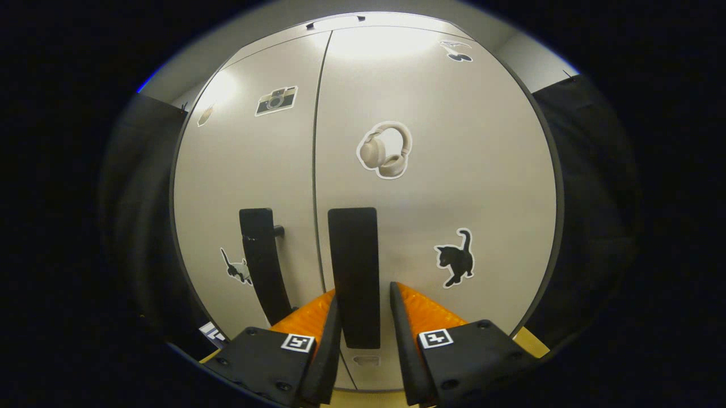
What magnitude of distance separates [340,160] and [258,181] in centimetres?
8.2

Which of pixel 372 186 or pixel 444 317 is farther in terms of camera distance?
pixel 372 186

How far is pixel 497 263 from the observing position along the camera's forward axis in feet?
0.432

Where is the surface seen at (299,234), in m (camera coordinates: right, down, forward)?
(-0.055, 0.025, 0.148)

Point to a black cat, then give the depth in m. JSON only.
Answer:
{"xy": [455, 258], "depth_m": 0.135}

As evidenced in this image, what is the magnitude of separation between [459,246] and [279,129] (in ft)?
0.664

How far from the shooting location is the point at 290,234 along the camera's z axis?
0.148m

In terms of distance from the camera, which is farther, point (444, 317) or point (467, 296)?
point (467, 296)

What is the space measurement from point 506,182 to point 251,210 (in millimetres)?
211

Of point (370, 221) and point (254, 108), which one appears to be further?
point (254, 108)

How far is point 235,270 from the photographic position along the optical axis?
158 millimetres

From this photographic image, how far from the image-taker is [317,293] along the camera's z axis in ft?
0.484

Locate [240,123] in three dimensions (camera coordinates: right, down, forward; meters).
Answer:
(-0.144, -0.112, 0.153)

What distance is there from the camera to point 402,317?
0.286 feet

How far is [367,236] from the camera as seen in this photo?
108 mm

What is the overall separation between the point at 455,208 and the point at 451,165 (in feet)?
0.133

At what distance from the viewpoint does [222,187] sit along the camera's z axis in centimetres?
15.6

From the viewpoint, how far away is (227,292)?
166mm
